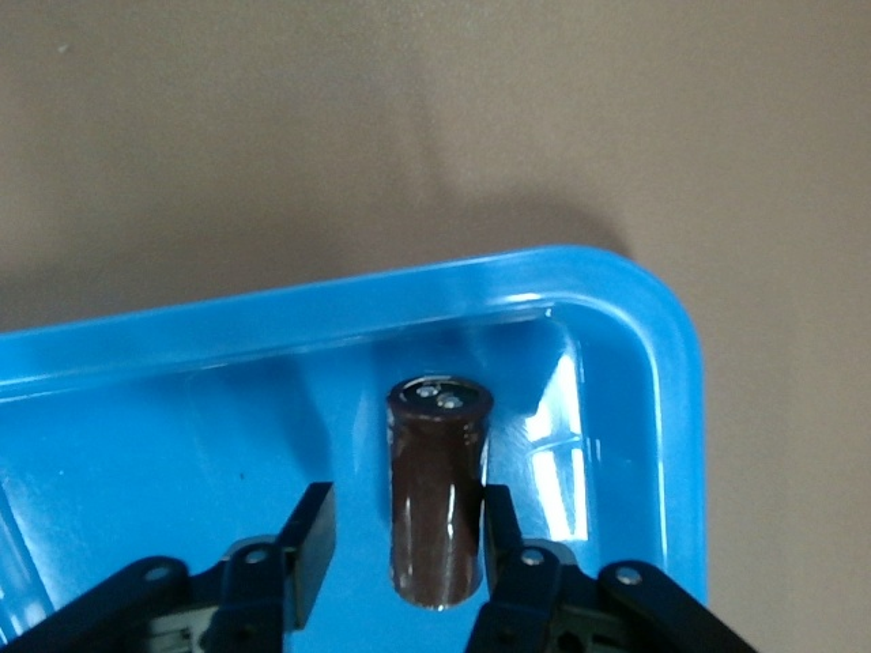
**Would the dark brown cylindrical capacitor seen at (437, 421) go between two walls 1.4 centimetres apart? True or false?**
False

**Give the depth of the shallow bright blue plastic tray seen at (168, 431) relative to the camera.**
16.7 centimetres

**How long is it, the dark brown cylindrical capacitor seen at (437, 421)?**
6.4 centimetres

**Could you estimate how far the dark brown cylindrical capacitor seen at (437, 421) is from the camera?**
13.0 centimetres

